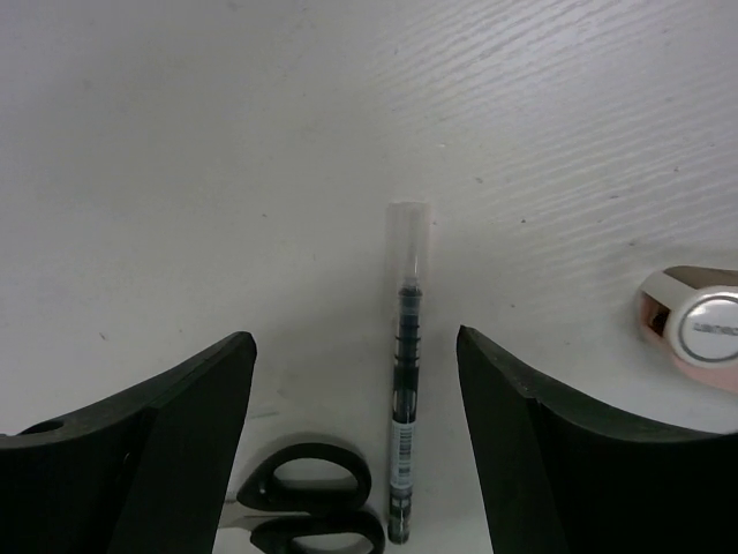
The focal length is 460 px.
Q: Can you tell how far the scissors seen at (x=280, y=514) is from the camera?
a) 0.203 m
b) 0.352 m
A: a) 0.203 m
Q: What lateral offset do the fingertips have to make up to be aligned with the scissors seen at (x=280, y=514)?
a) left by 0.036 m
b) right by 0.036 m
A: a) left by 0.036 m
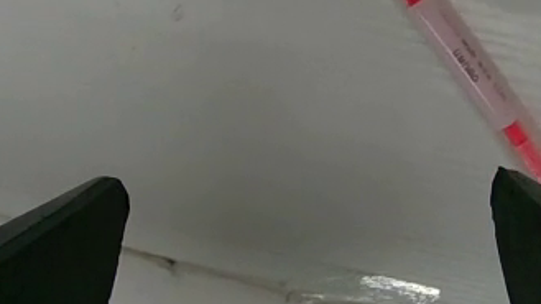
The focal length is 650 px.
Q: Can you tell how far the pink marker seen at (x=434, y=15) is from the camera?
a) 0.355 m
b) 0.196 m
A: b) 0.196 m
Q: What lateral offset do the fingertips have to make up to be aligned with the pink marker seen at (x=434, y=15)?
a) right by 0.037 m
b) left by 0.037 m
A: a) right by 0.037 m
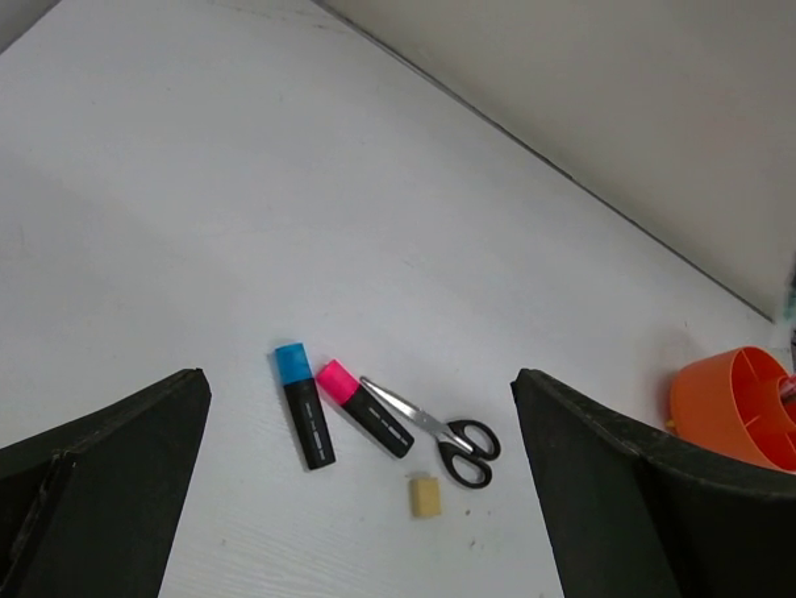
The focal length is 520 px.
Q: Can you tell how far the blue marker seen at (x=291, y=358) is from the camera?
a) 0.767 m
b) 0.429 m
A: b) 0.429 m
Q: What lateral offset do the fingertips have to make up to be aligned with the blue marker seen at (x=291, y=358)?
a) left by 0.068 m
b) right by 0.068 m
A: a) left by 0.068 m
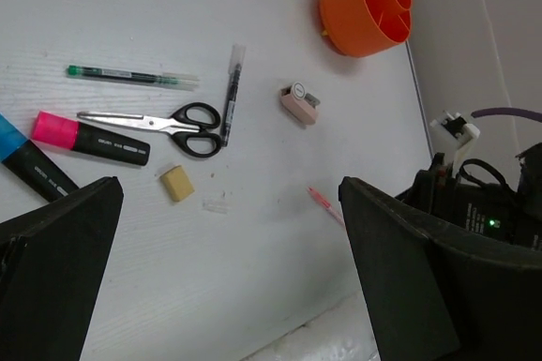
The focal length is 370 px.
Q: Can you tell how far the grey pen seen at (x=238, y=50) is from the camera?
a) 0.483 m
b) 0.123 m
c) 0.958 m
d) 0.244 m
A: a) 0.483 m
Q: What lateral offset do the fingertips have to make up to be aligned with the beige eraser seen at (x=176, y=181)?
a) left by 0.064 m
b) right by 0.064 m
A: a) left by 0.064 m
